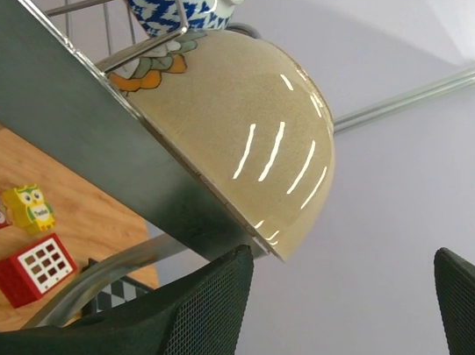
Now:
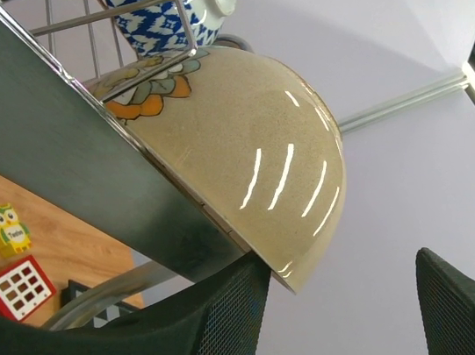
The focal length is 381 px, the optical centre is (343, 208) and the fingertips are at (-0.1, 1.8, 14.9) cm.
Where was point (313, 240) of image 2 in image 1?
[300, 212]
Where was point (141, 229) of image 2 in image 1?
[147, 197]
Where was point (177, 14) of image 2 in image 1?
[189, 2]
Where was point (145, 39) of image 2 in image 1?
[159, 26]
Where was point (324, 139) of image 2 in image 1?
[310, 116]
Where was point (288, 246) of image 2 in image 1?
[276, 217]
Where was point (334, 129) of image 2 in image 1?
[323, 109]
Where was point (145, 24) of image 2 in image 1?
[158, 12]
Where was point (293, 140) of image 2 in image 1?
[279, 115]
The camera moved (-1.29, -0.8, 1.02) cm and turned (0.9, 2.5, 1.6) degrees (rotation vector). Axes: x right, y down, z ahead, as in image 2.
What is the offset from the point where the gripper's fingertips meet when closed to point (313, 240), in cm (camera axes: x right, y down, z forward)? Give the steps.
In image 1: (300, 212)
Lens distortion: small
Without the rotation = (300, 212) rotated by (-0.9, -2.5, -1.6) degrees = (283, 219)
Shift in x = 283 - 313 = -30 px
Pixels from centre = 283 - 343 = -60 px
Depth = (focal length * move right - pixels from centre * move ahead) / shift = (381 * (-1.29) - (-60) * 1.02) / (-30) = (-491.49 - (-61.2)) / (-30) = -430.29 / (-30) = 14.3 cm
Right of the camera = (x - centre x) * depth / focal length = (313 - 343) * 14.3 / 381 = -1.1 cm
Down from the camera = (y - centre y) * depth / focal length = (240 - 208) * 14.3 / 381 = 1.2 cm
From the fingertips = (right, down, depth) - fingertips = (-1.1, 1.2, 14.3) - (-0.1, 1.8, 14.9) = (-1.0, -0.6, -0.6) cm
Between the fingers? yes
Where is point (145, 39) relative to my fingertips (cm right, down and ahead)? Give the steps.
In image 1: (159, 26)
Lens distortion: small
Without the rotation = (159, 26) rotated by (-0.9, -2.5, -1.6) degrees = (134, 35)
Shift in x = 134 - 145 = -11 px
Pixels from centre = 134 - 343 = -209 px
Depth = (focal length * move right - pixels from centre * move ahead) / shift = (381 * (-1.29) - (-209) * 1.02) / (-11) = (-491.49 - (-213.18)) / (-11) = -278.31 / (-11) = 25.3 cm
Right of the camera ~ -13.3 cm
Down from the camera ~ -11.4 cm
From the fingertips = (right, down, depth) - fingertips = (-13.3, -11.4, 25.3) - (-0.1, 1.8, 14.9) = (-13.2, -13.2, 10.4) cm
Between the fingers? no
